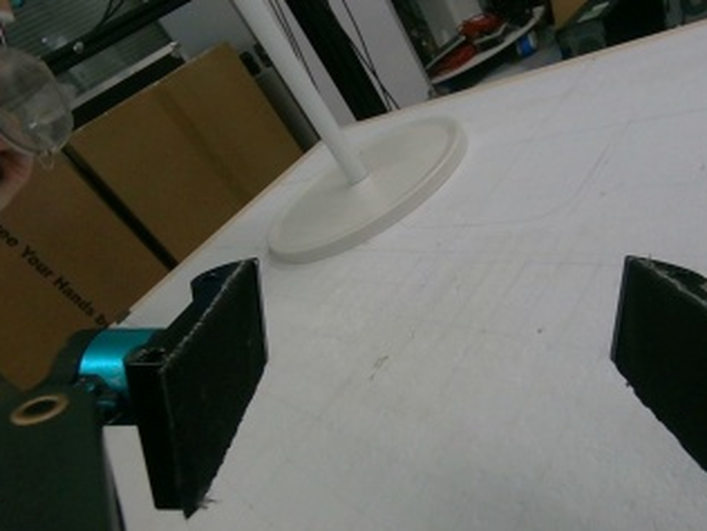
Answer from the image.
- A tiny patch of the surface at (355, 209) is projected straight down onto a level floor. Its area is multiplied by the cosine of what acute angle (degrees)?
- 1 degree.
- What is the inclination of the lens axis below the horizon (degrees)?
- 25 degrees.
